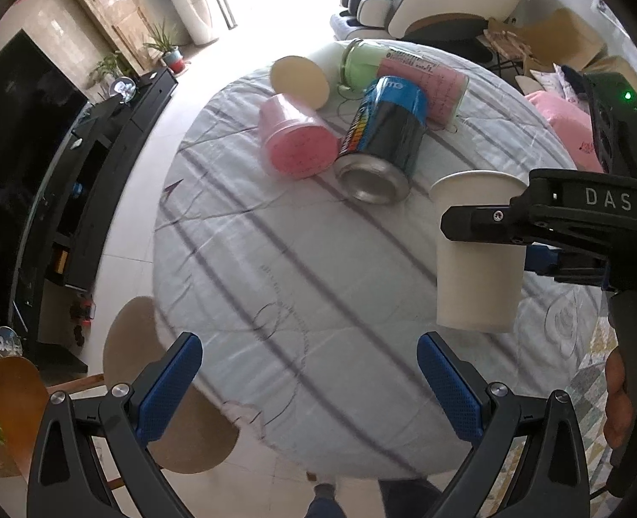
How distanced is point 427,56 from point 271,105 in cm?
27.7

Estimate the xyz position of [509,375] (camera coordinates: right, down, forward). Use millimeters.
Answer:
(166, 100, 164)

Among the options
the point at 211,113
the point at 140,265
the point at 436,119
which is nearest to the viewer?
the point at 436,119

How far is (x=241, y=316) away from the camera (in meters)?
0.205

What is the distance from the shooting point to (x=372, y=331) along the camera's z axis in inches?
7.57

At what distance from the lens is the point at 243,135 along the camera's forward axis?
0.856 feet

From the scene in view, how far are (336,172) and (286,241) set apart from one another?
0.072 metres

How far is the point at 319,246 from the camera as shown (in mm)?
216

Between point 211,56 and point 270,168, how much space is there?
7.102ft

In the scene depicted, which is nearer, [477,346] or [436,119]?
[477,346]

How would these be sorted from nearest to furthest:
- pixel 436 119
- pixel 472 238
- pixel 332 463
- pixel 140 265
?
pixel 472 238, pixel 332 463, pixel 436 119, pixel 140 265

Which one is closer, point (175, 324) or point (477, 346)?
point (477, 346)

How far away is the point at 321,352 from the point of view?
0.191 meters

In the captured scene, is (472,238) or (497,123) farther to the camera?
(497,123)

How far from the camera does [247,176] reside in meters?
0.243

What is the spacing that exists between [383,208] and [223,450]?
1.808 ft

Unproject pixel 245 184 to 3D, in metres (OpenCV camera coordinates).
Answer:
(-0.071, -0.073, 0.241)

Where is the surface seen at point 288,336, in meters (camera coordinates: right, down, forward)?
(-0.023, 0.060, 0.197)

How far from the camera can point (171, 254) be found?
22.8 centimetres

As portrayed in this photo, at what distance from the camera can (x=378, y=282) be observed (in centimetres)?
20.3

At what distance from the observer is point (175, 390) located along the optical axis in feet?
0.255

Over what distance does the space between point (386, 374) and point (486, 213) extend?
0.136m
